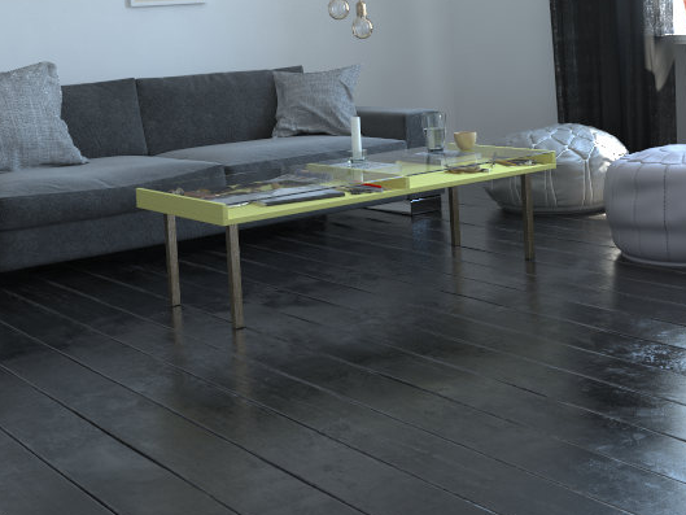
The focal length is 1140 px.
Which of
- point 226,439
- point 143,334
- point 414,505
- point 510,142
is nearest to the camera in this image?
point 414,505

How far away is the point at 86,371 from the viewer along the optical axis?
328 centimetres

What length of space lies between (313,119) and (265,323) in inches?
83.7

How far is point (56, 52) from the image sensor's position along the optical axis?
18.0ft

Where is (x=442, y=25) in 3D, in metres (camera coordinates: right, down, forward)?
(0.61, -1.40, 6.82)

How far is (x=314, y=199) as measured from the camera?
3695 mm

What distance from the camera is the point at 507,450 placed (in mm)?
2494

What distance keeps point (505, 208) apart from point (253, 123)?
51.3 inches

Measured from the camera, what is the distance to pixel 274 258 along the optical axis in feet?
15.2

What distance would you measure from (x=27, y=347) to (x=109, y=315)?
14.4 inches

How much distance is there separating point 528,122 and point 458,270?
246 centimetres

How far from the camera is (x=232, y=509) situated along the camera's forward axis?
2.31 metres

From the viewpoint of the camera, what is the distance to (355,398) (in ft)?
9.46

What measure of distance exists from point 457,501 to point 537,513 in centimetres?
16

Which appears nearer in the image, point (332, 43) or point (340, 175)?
point (332, 43)

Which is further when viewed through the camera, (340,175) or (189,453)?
(340,175)

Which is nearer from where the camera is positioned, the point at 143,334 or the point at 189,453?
the point at 189,453

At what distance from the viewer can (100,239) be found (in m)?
4.51

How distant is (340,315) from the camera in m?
3.68

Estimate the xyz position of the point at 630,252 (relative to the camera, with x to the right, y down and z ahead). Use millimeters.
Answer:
(1038, -19, 4149)

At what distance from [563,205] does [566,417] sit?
2572 mm

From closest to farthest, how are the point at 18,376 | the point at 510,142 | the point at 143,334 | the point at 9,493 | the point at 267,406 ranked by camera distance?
1. the point at 9,493
2. the point at 267,406
3. the point at 18,376
4. the point at 143,334
5. the point at 510,142

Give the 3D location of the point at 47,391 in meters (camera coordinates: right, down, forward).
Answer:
(-0.77, 0.34, 3.13)
